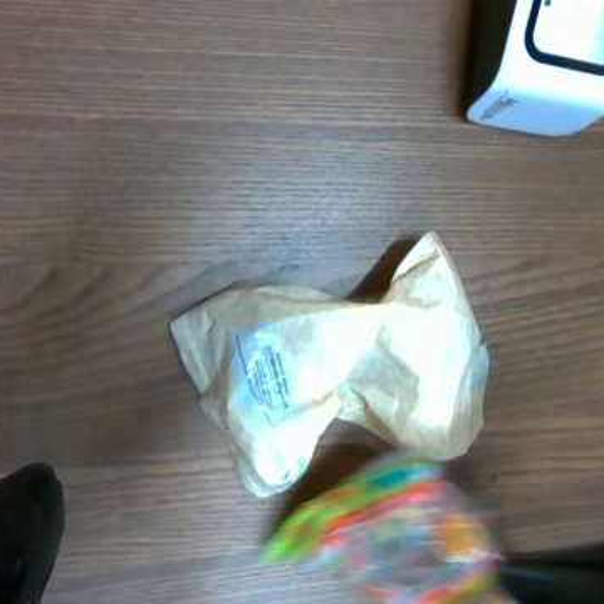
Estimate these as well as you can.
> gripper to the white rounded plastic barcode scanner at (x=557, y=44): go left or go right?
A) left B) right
B) right
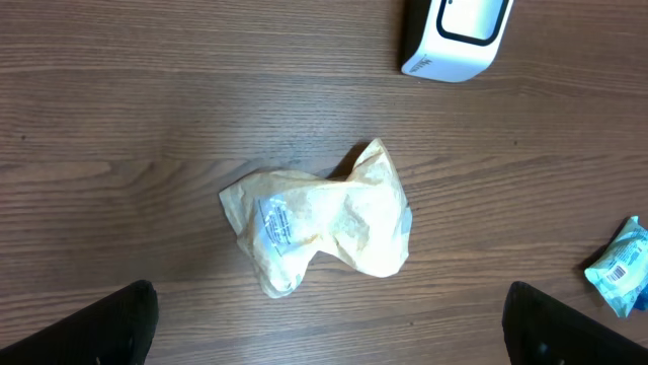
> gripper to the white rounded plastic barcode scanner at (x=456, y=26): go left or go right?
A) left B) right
B) right
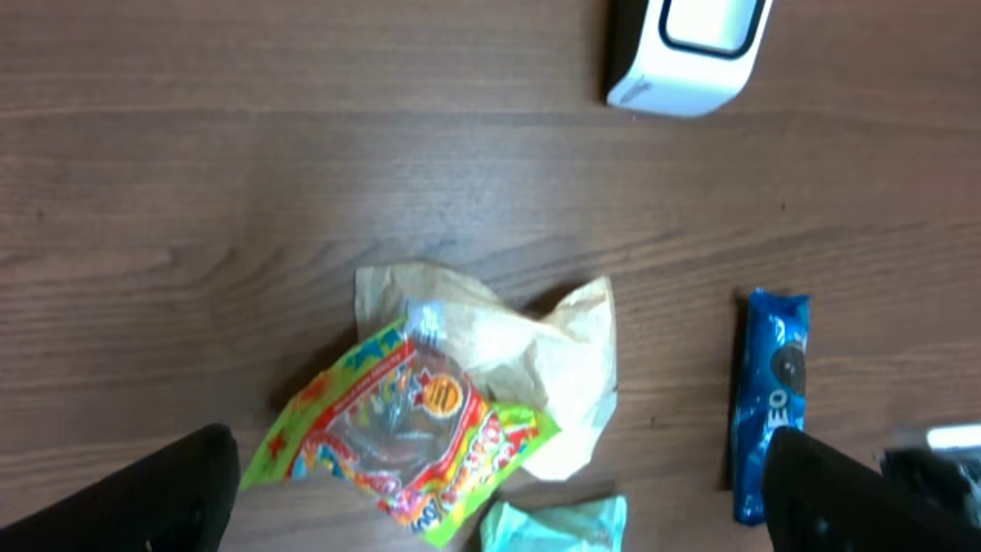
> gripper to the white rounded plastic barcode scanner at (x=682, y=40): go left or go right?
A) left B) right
B) right
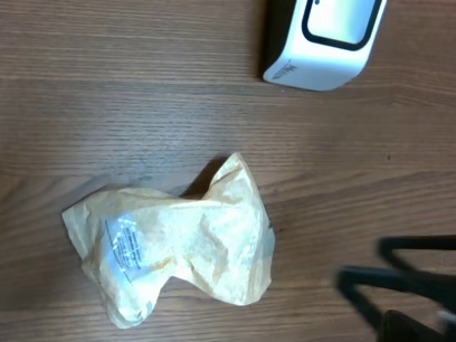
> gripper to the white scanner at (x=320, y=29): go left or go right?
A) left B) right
B) right
